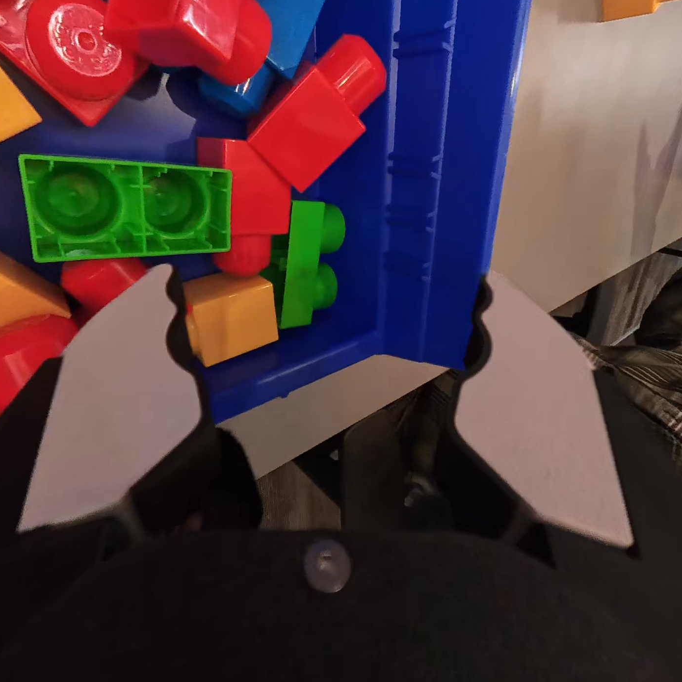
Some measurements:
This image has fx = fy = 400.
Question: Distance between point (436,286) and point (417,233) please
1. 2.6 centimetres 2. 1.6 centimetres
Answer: 1.

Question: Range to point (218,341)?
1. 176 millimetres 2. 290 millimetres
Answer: 1.

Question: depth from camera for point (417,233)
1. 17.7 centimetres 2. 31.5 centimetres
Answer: 1.

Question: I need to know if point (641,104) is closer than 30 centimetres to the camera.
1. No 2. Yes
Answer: 1.

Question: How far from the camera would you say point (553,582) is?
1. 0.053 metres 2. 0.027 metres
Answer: 1.

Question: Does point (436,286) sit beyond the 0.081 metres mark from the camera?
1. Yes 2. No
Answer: 1.

